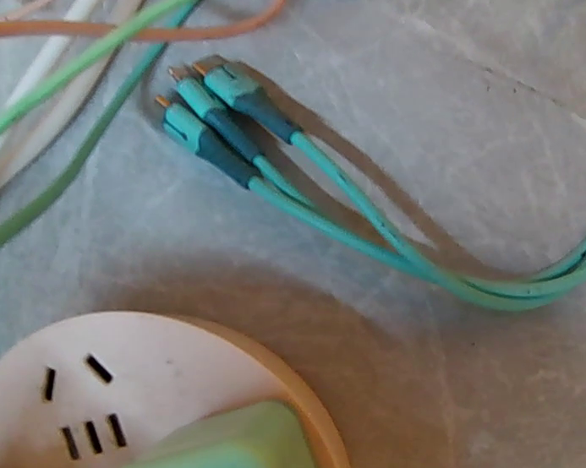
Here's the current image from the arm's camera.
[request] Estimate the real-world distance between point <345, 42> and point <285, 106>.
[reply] 26 millimetres
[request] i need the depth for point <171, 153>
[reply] 155 millimetres
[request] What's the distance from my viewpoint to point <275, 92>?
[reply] 156 millimetres
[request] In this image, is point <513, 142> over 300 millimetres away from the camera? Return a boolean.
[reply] false
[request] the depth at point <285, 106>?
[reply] 155 millimetres
